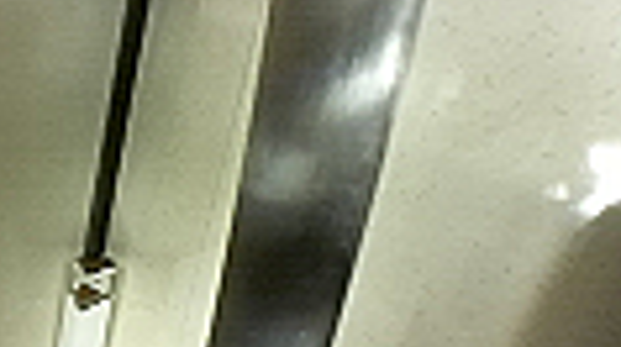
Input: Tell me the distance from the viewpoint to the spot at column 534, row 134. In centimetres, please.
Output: Roughly 57.6 cm.
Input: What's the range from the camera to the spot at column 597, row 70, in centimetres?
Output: Maybe 55.5 cm.
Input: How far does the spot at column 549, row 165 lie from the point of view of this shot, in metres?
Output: 0.600 m, roughly.
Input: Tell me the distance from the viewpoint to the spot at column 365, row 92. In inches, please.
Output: About 4.2 in.
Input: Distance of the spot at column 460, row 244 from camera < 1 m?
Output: yep
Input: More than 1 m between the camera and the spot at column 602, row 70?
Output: nope
